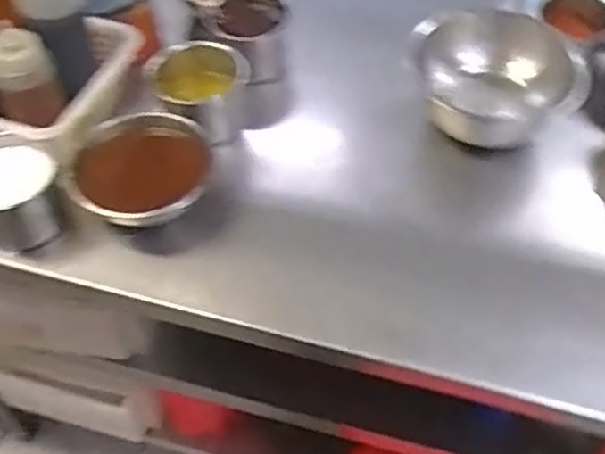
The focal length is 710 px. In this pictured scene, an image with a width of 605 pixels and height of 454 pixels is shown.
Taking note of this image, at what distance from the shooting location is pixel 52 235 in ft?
3.018

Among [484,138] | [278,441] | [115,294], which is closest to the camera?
[115,294]

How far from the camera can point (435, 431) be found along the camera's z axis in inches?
40.28

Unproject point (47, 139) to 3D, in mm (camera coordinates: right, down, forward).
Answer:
(-314, -108, 902)

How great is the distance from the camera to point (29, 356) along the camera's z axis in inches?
47.96

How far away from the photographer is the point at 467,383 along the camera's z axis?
0.777m

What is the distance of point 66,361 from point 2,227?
376 mm

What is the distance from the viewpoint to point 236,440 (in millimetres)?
1345

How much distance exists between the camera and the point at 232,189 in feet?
3.335

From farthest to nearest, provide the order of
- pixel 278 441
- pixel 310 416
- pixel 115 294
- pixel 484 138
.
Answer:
1. pixel 278 441
2. pixel 310 416
3. pixel 484 138
4. pixel 115 294

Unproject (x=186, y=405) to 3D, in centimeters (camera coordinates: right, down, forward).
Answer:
(-21.2, 32.6, 132.0)

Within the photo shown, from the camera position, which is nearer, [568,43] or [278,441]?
[568,43]

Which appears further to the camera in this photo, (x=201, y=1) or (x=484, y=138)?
(x=201, y=1)

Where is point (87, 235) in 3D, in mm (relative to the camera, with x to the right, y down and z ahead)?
(-264, 11, 896)

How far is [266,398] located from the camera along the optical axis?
108.3cm

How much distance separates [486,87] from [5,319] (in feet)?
2.549

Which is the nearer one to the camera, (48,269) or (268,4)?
(48,269)

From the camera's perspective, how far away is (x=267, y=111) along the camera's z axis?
3.718ft

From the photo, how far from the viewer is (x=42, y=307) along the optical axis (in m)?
0.997

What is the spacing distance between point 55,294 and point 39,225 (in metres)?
0.098

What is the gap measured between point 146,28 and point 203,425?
711 mm

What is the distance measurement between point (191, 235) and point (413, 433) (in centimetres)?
43.5

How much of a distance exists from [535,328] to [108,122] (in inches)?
23.76
